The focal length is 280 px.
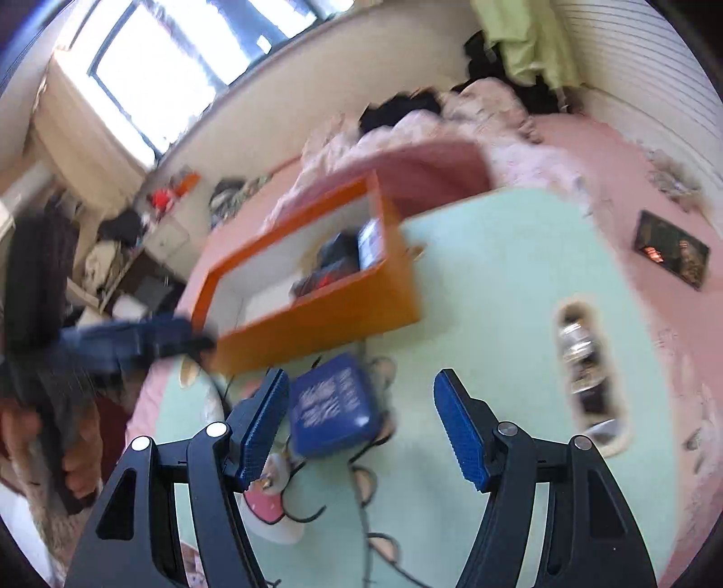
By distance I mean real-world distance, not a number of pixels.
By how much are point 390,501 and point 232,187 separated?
65.76 inches

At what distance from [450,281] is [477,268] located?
2.5 cm

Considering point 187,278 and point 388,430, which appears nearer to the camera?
point 388,430

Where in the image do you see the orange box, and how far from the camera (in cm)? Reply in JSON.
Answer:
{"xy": [326, 321], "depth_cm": 20.6}

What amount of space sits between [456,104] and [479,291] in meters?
0.737

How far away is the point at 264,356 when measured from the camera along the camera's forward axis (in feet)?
0.818

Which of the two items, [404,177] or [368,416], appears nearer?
[368,416]

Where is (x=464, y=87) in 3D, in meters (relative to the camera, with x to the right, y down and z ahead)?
(0.388, -0.795, 0.739)

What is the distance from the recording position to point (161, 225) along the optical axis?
1215 mm

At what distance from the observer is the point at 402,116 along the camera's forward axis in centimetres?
64.1

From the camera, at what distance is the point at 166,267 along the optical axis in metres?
1.482

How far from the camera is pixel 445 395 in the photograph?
0.315ft

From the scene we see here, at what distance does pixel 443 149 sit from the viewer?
0.337 meters

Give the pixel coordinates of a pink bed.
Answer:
[610,149]

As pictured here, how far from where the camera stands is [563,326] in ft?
0.482

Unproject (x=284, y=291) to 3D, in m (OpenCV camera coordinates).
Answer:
(-0.089, -0.014, 0.327)

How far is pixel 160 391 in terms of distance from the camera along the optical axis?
72.9 centimetres

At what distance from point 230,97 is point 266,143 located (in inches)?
13.81

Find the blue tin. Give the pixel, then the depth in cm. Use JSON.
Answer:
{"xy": [333, 410], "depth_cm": 17.8}

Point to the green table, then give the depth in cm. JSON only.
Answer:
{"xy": [493, 317], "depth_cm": 18.0}

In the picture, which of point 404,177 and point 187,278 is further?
point 187,278
